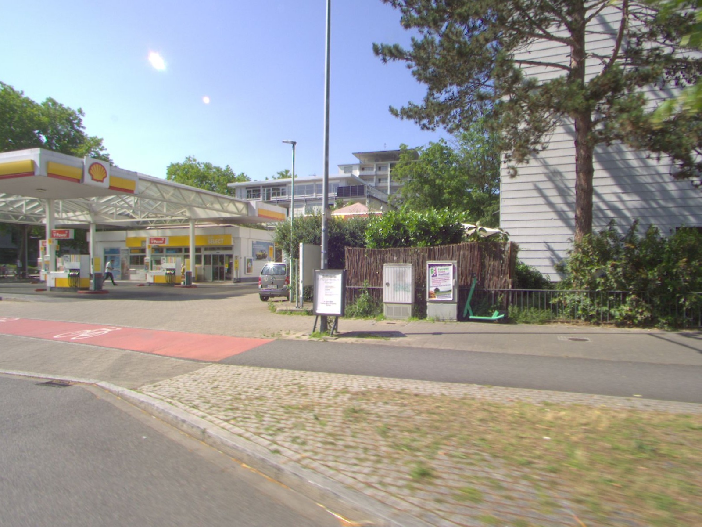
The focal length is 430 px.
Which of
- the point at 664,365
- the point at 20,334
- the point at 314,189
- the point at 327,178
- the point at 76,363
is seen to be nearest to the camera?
the point at 664,365

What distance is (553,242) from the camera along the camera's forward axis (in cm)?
1524

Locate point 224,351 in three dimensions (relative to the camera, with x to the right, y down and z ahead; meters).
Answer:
(-2.29, 1.54, 7.86)

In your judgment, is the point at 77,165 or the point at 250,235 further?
the point at 250,235

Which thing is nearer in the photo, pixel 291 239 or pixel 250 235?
pixel 291 239

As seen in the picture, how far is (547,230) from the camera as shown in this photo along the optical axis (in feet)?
50.3

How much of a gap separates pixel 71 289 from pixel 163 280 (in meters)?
6.74

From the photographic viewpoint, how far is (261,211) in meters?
33.0

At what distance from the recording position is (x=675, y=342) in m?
7.84

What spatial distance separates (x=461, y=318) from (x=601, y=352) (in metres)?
3.73

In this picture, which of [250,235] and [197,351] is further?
[250,235]

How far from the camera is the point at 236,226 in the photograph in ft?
128

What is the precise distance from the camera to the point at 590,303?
994 centimetres

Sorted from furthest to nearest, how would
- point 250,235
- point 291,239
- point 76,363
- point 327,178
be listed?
point 250,235 > point 291,239 > point 327,178 > point 76,363

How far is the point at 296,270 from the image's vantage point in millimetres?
15461

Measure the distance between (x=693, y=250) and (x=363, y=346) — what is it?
8114 mm

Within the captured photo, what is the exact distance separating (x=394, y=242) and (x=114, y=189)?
1575 cm

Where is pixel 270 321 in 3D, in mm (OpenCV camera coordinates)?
(-2120, 1465, 11363)

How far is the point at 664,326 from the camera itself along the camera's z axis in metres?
9.15

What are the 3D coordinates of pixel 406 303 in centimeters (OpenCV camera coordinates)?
(143, 99, 1100)

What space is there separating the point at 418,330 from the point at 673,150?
5650 millimetres

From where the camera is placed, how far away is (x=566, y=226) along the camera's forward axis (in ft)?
49.5

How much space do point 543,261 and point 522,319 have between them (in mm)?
6041
